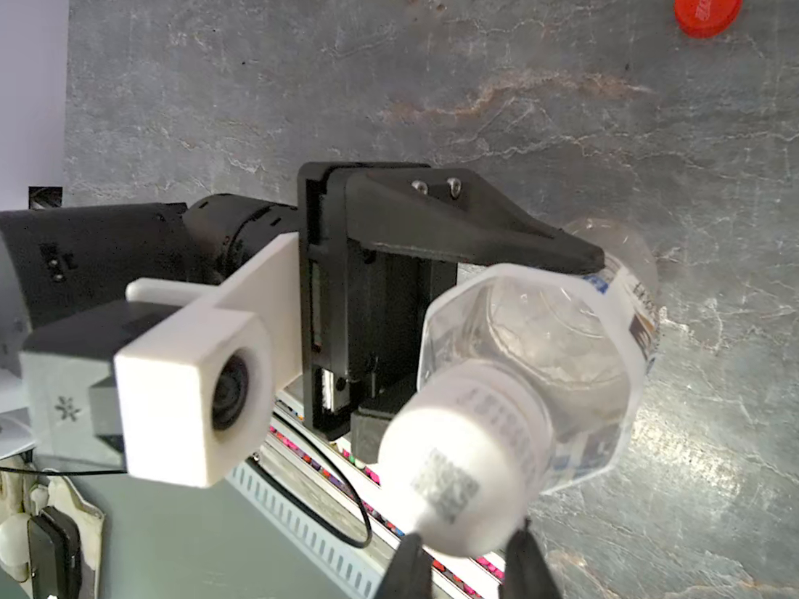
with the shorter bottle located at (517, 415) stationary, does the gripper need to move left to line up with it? no
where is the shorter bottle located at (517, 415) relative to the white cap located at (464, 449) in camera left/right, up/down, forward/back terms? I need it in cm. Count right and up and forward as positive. (1.0, 0.4, 0.6)
